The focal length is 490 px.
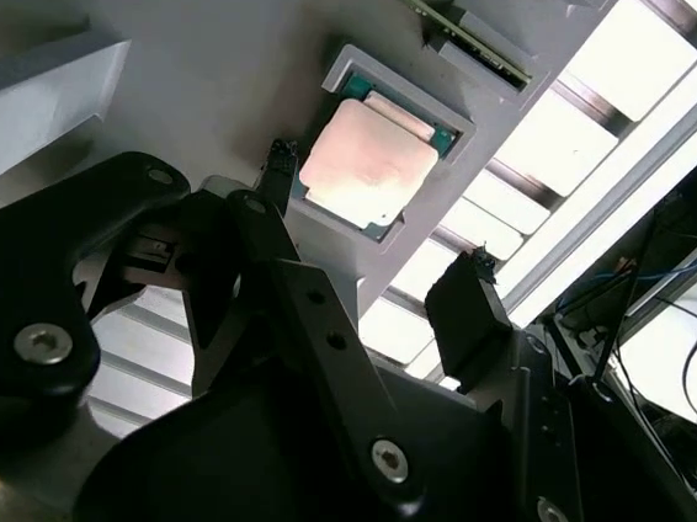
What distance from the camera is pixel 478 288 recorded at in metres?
0.136

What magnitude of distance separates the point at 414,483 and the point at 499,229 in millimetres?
179

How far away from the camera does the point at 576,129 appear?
0.656ft

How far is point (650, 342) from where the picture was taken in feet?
3.967

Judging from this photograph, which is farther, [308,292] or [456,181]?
[456,181]

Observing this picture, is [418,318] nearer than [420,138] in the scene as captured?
No

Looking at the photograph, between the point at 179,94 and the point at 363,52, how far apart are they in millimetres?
72

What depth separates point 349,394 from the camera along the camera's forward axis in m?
0.070

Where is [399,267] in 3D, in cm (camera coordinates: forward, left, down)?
(22.7, -2.4, 0.3)

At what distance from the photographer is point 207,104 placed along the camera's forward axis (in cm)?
18.6

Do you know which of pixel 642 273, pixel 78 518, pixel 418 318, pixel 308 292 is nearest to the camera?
pixel 78 518

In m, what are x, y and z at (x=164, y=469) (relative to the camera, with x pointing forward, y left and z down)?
(0.056, 0.021, 0.024)

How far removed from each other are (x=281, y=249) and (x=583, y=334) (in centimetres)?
141.0

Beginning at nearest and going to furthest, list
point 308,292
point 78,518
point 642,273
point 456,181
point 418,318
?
1. point 78,518
2. point 308,292
3. point 456,181
4. point 418,318
5. point 642,273

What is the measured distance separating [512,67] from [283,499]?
14.6cm

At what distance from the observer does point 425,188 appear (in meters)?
0.205

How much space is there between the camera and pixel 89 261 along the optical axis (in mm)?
80

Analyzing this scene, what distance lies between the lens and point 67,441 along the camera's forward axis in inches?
2.35

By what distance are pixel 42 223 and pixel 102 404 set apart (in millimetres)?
251

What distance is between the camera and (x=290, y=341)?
7.9cm

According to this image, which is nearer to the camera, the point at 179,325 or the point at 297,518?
the point at 297,518

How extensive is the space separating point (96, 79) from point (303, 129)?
2.99 inches

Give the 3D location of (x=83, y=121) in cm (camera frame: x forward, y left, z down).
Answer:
(17.6, 9.8, -5.1)
